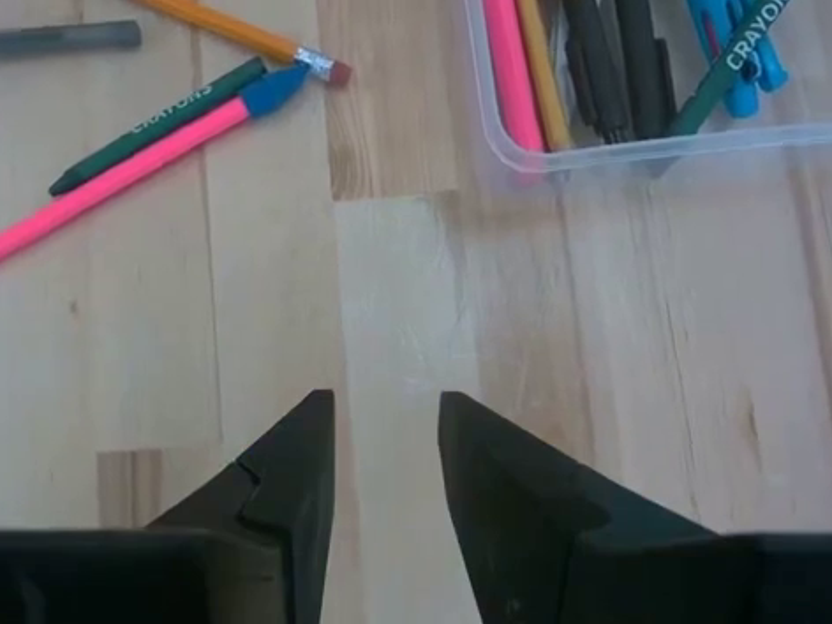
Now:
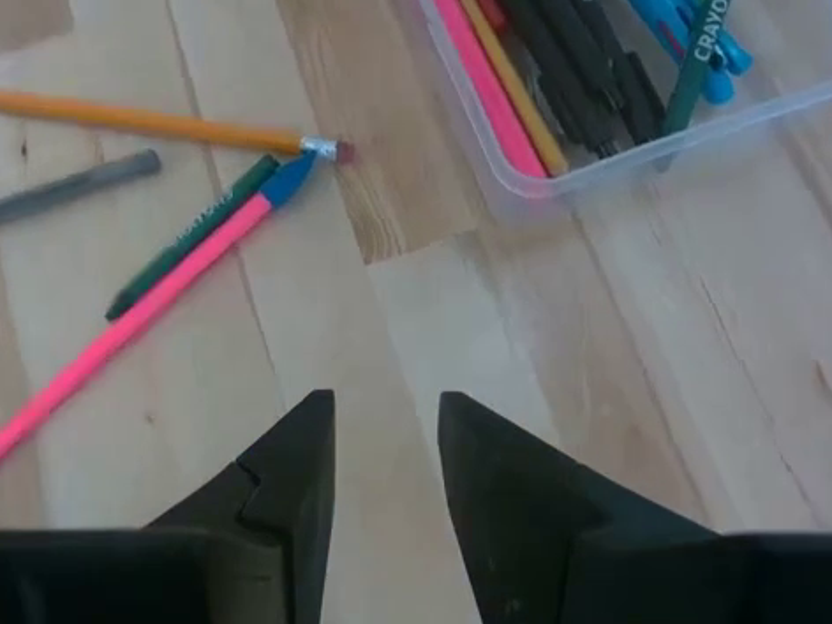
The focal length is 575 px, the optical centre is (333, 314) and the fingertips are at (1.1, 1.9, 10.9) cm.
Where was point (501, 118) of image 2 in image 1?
[510, 77]
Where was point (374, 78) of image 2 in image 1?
[391, 0]
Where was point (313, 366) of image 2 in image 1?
[253, 295]
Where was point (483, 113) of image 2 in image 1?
[491, 69]
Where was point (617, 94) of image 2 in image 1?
[635, 80]
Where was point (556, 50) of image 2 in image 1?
[591, 12]
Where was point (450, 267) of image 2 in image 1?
[420, 223]
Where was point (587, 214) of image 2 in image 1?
[573, 200]
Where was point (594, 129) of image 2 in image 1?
[609, 111]
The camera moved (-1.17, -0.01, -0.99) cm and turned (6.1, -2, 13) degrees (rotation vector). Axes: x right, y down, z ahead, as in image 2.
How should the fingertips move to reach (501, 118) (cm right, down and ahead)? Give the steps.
In image 1: (510, 77)
Lens distortion: small
With the camera's turn undone = (510, 77) rotated by (-6.1, 2, -13) degrees = (475, 109)
Disparity in x = 475 - 501 = -26 px
Pixels from centre = 475 - 333 = 142 px
Depth = (focal length * move right - pixels from centre * move ahead) / disparity = (575 * (-1.17) - 142 * (-0.99)) / (-26) = (-672.75 - (-140.58)) / (-26) = -532.17 / (-26) = 20.5 cm
Right of the camera = (x - centre x) * depth / focal length = (501 - 333) * 20.5 / 575 = 6.0 cm
Down from the camera = (y - centre y) * depth / focal length = (118 - 314) * 20.5 / 575 = -7.0 cm
Offset = (right, down, depth) - fingertips = (6.0, -7.0, 20.5) - (1.1, 1.9, 10.9) = (4.9, -8.9, 9.6) cm
Between the fingers? no
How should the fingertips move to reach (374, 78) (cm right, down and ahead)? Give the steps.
In image 1: (391, 0)
Lens distortion: small
With the camera's turn undone = (391, 0) rotated by (-6.1, 2, -13) degrees = (346, 68)
Disparity in x = 346 - 374 = -28 px
Pixels from centre = 346 - 333 = 13 px
Depth = (focal length * move right - pixels from centre * move ahead) / disparity = (575 * (-1.17) - 13 * (-0.99)) / (-28) = (-672.75 - (-12.87)) / (-28) = -659.88 / (-28) = 23.6 cm
Right of the camera = (x - centre x) * depth / focal length = (374 - 333) * 23.6 / 575 = 1.7 cm
Down from the camera = (y - centre y) * depth / focal length = (78 - 314) * 23.6 / 575 = -9.7 cm
Offset = (right, down, depth) - fingertips = (1.7, -9.7, 23.6) - (1.1, 1.9, 10.9) = (0.6, -11.6, 12.7) cm
Between the fingers? no
